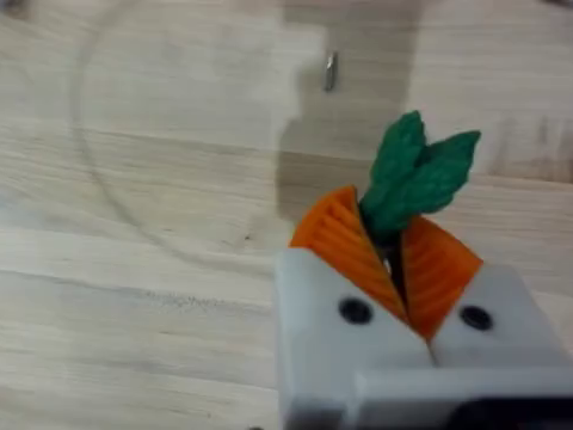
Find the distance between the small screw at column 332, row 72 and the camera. Roughly 13.2 in.
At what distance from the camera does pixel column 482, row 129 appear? Roughly 13.4 in.
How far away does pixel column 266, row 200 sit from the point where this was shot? Roughly 14.0 in.
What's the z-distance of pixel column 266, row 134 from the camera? Roughly 13.6 in.
